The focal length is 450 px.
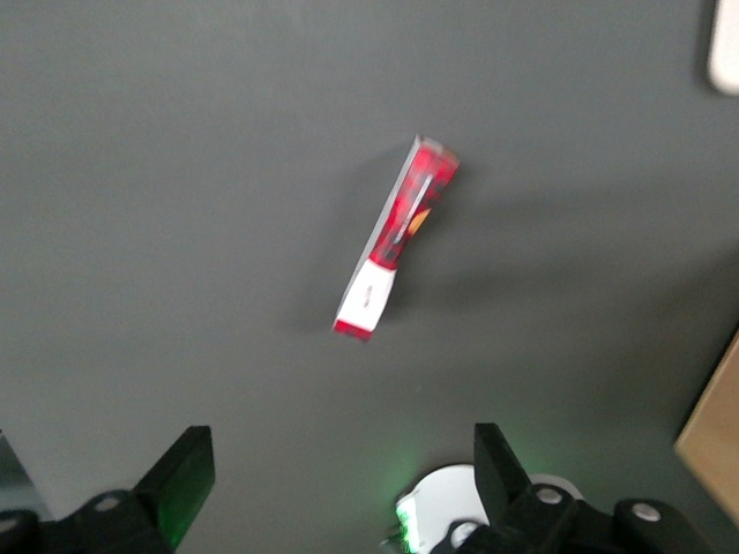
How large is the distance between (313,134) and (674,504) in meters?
0.772

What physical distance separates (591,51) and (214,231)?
45.9 centimetres

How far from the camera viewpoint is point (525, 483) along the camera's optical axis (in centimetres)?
11.3

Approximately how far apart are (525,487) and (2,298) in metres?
0.699

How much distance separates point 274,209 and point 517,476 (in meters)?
0.463

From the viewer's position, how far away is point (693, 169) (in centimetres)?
49.9

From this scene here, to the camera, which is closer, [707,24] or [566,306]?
[707,24]

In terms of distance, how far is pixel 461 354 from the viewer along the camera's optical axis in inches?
23.59

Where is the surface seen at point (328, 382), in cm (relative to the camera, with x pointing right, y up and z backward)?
(-6.1, -13.8, -62.2)

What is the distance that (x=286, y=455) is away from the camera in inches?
26.60

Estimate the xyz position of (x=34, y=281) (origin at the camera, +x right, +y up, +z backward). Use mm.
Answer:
(-433, 3, -569)

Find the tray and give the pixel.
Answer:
[725,46]

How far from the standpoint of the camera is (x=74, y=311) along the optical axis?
586 millimetres

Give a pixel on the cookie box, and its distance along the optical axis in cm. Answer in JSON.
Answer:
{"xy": [396, 236], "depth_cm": 47.7}

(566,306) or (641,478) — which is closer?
(566,306)

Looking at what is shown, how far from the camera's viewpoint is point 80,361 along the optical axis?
0.617 meters

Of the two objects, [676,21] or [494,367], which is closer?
[676,21]

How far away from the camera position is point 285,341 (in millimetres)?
598

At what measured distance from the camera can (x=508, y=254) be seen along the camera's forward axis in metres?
0.544
